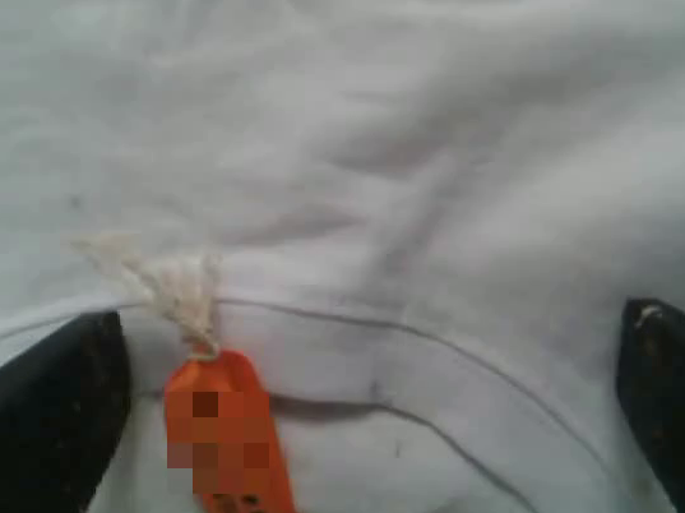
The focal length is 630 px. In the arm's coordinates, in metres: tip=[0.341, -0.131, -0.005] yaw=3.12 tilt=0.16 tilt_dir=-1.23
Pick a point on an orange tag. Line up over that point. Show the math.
Orange tag: pixel (225, 437)
Where the gripper would land: (374, 330)
Offset right in the image: about -0.027 m
Offset up in the image: about -0.015 m
Image right, in the arm's axes = (cos(yaw), sin(yaw)) = (cos(3.12), sin(3.12)) = (-1.000, 0.022)
Image up, in the arm's axes = (-sin(yaw), cos(yaw)) = (-0.022, -1.000)
Move = offset right * image right + offset up * image up = -0.027 * (-1.000, 0.022) + (-0.015) * (-0.022, -1.000) = (0.027, 0.014) m
New position = tip + move = (0.341, -0.131) + (0.027, 0.014) = (0.368, -0.117) m
Distance to move = sqrt(0.027^2 + 0.014^2) = 0.030 m
Already lined up (within 0.02 m)? 0.030 >= 0.02, so no
